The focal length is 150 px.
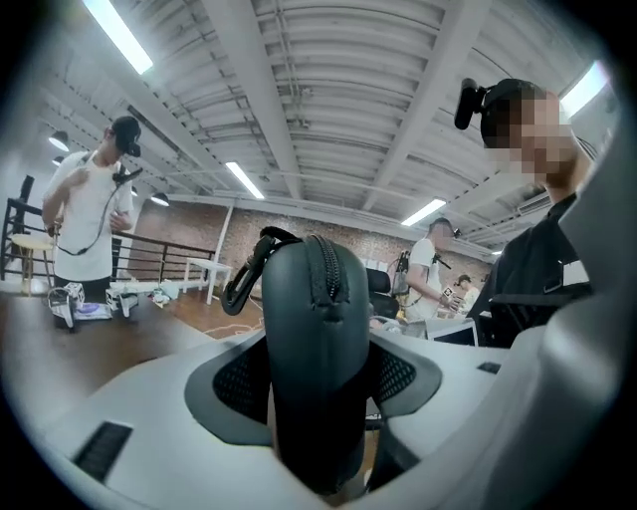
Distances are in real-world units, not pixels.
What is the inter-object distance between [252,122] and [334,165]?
5.042 ft

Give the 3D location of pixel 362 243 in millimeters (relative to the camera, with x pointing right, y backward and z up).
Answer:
(1243, -3702, 144)

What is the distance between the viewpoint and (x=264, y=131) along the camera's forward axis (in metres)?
1.516

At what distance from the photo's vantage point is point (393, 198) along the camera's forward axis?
2931 millimetres

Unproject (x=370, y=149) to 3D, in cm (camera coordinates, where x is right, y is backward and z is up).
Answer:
(84.1, -190.1, 147.2)

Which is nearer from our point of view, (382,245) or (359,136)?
(359,136)

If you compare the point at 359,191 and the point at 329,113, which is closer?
the point at 329,113

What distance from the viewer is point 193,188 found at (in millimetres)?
3783

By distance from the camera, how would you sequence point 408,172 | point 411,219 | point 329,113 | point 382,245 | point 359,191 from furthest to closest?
point 382,245 → point 359,191 → point 411,219 → point 408,172 → point 329,113

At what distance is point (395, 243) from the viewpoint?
3.643 meters

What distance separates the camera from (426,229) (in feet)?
11.325

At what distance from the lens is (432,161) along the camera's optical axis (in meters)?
1.679

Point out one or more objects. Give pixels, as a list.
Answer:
- case [319, 379]

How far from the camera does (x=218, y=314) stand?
225.8cm

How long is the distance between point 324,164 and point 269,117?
137.6cm

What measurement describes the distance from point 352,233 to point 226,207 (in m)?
3.693

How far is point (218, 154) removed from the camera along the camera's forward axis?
100.87 inches

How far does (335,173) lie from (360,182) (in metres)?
0.533
